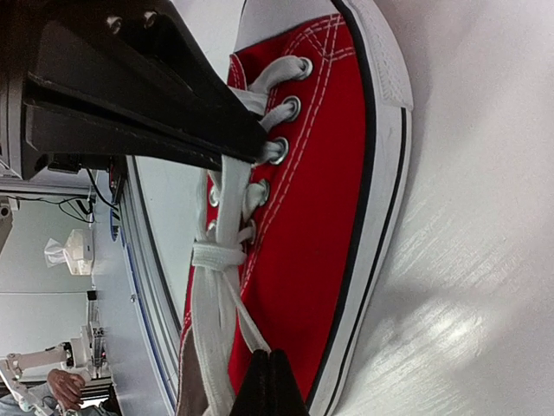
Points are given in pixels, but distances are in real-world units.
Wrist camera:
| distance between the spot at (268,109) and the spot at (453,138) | 71 mm |
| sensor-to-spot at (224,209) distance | 101 mm |
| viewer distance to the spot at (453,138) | 95 mm |
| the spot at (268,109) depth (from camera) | 109 mm |
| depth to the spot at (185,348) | 124 mm |
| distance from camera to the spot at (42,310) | 1329 mm |
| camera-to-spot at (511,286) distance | 76 mm |
